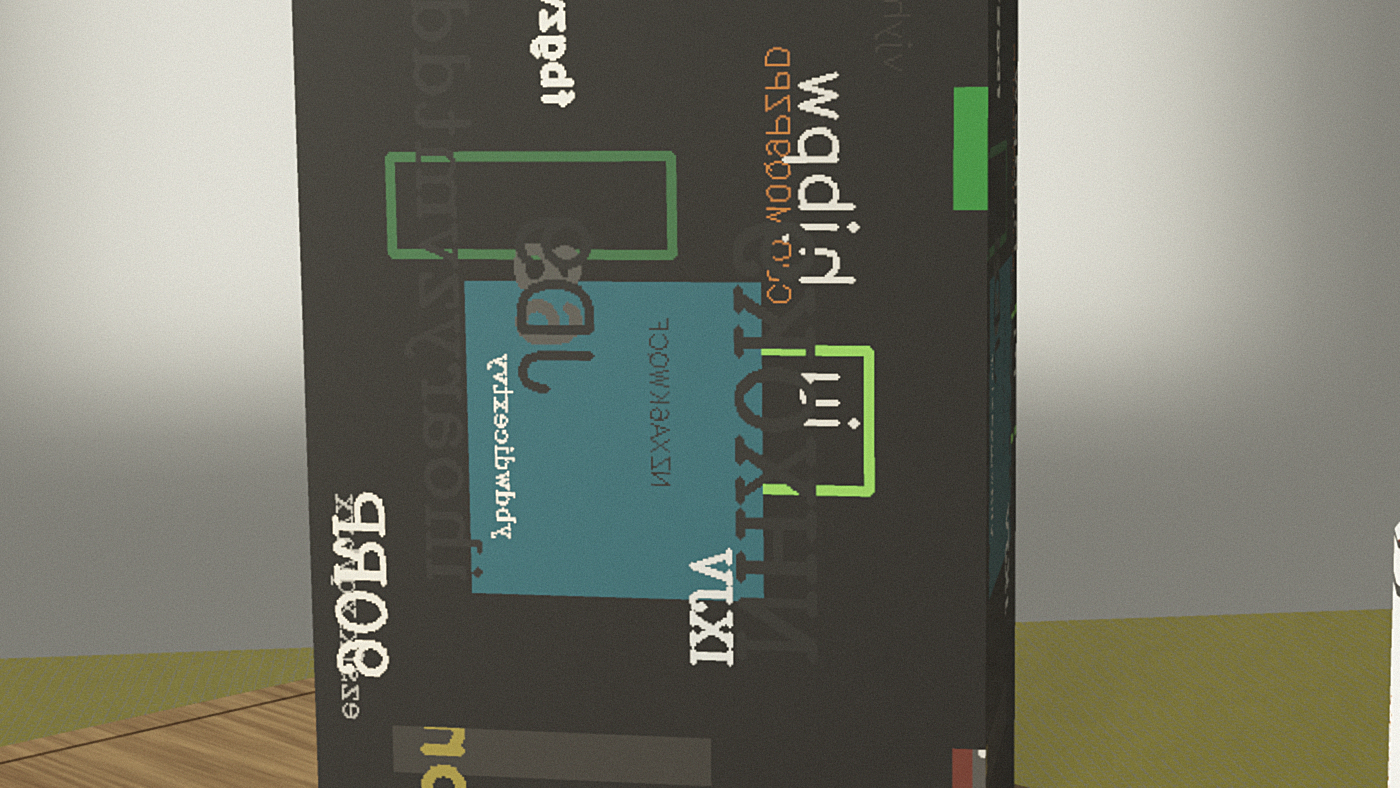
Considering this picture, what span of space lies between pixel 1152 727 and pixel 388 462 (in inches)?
161.31

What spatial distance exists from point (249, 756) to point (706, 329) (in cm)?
17.6

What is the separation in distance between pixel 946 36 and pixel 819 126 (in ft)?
0.073

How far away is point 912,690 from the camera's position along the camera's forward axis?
0.373 metres

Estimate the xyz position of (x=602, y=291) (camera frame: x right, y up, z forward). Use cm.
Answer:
(-1.4, 1.5, 37.4)

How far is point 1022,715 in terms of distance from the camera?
444.4 cm

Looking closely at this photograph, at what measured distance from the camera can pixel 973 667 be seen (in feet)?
1.218

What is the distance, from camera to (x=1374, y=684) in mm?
4627

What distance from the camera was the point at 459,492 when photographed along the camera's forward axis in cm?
38.3

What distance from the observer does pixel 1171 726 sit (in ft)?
14.310

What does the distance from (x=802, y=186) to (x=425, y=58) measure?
6.0 cm

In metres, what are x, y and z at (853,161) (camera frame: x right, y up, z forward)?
(0.022, 0.034, 0.364)

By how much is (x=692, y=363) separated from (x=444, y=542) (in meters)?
0.048

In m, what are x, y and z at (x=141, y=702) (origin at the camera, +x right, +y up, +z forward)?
(-1.019, -0.563, 4.605)

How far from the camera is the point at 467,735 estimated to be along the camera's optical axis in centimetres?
38.8

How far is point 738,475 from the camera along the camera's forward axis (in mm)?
374

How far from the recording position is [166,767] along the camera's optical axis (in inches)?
19.39

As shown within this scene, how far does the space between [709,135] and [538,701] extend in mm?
90
